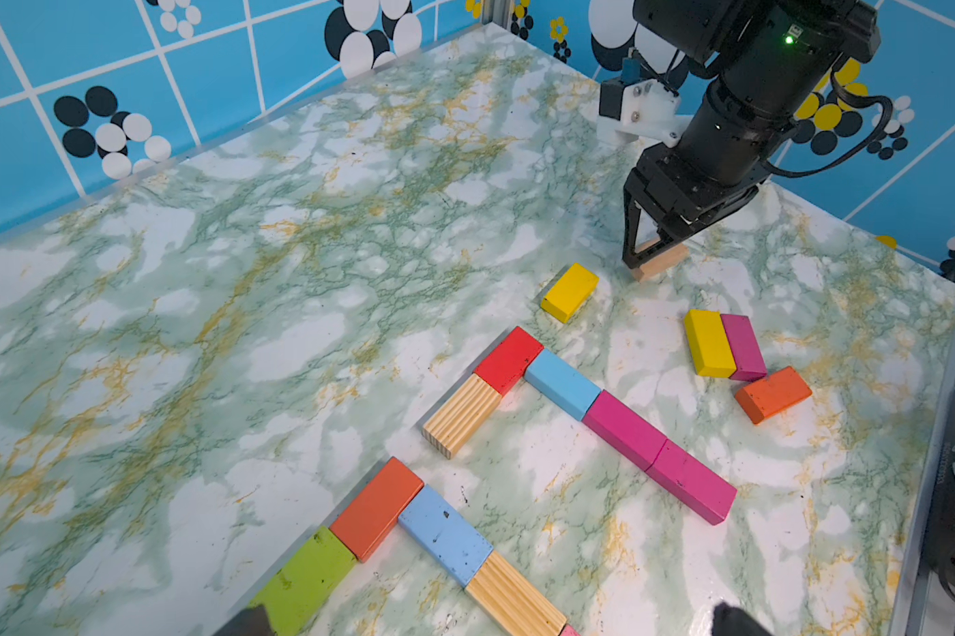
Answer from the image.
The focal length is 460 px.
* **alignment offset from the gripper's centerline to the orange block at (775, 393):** 25 cm right, 11 cm down
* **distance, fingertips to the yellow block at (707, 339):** 39 cm
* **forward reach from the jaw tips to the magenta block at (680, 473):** 21 cm
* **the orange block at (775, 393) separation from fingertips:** 39 cm
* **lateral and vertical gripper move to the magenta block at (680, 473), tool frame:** 15 cm right, 13 cm down
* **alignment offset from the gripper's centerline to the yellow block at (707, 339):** 20 cm right, 8 cm down
